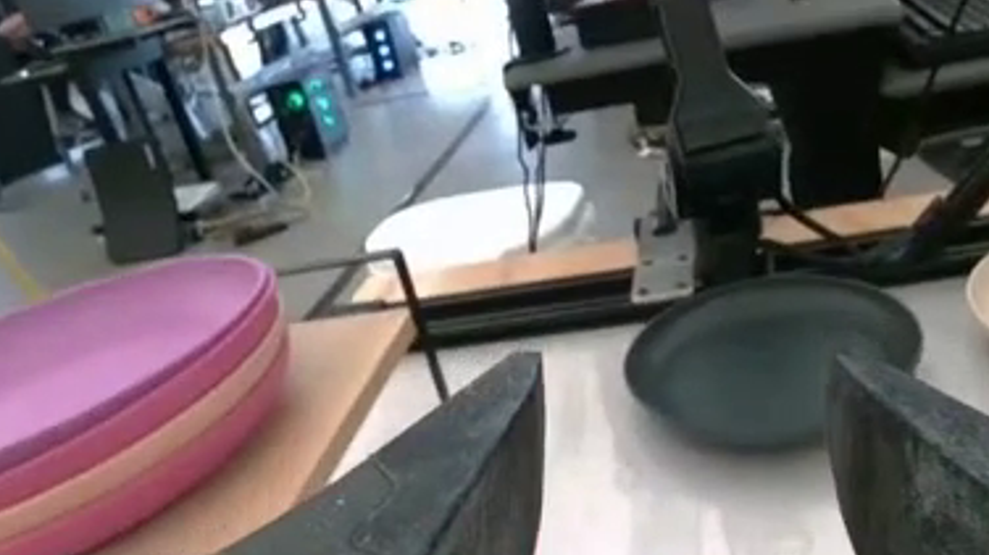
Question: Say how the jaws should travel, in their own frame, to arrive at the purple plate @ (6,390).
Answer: left by 282 millimetres, down by 131 millimetres, forward by 237 millimetres

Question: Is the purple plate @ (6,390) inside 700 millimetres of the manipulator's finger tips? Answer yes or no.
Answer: yes

